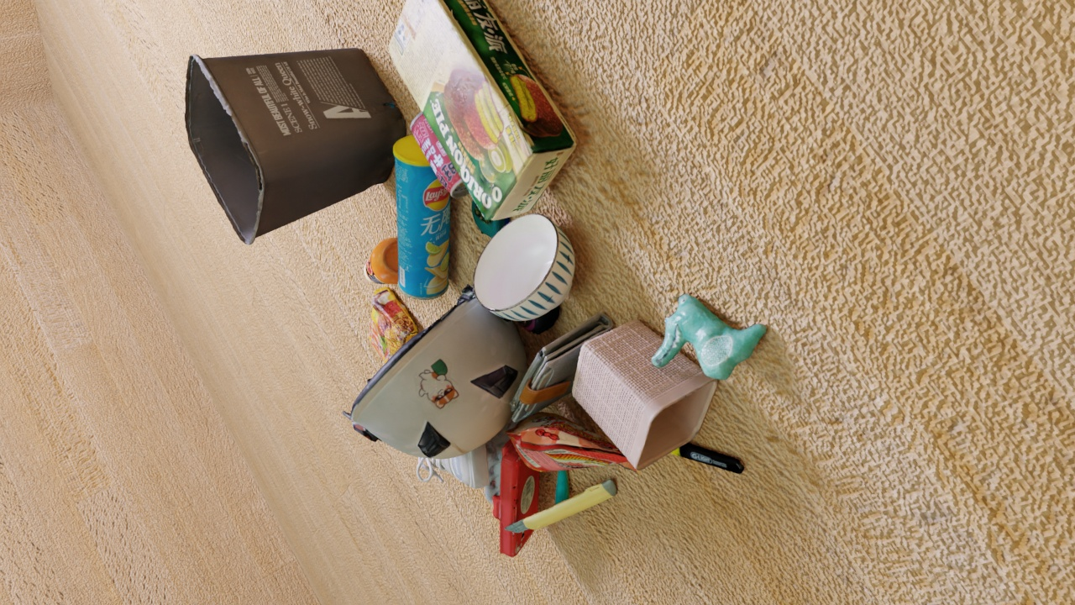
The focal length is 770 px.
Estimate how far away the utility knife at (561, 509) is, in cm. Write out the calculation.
Opposite edges: (514, 533), (616, 485)
Actual size across the view: about 14.2 cm
Size in the image = sqrt((616 - 514)^2 + (533 - 485)^2) = 113 px
Distance = focal length * actual size / size in the image = 770 * 14.2 / 113 = 96.8 cm
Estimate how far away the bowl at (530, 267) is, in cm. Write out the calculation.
Opposite edges: (524, 215), (524, 321)
Actual size across the view: about 11.4 cm
Size in the image = 321 - 215 = 106 px
Distance = focal length * actual size / size in the image = 770 * 11.4 / 106 = 82.8 cm
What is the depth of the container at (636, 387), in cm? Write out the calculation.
Opposite edges: (597, 336), (689, 442)
Actual size across the view: about 13.8 cm
Size in the image = sqrt((689 - 597)^2 + (442 - 336)^2) = 140 px
Distance = focal length * actual size / size in the image = 770 * 13.8 / 140 = 75.9 cm
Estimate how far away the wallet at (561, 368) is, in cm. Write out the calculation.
Opposite edges: (606, 315), (511, 424)
Actual size across the view: about 15.7 cm
Size in the image = sqrt((606 - 511)^2 + (424 - 315)^2) = 145 px
Distance = focal length * actual size / size in the image = 770 * 15.7 / 145 = 83.4 cm
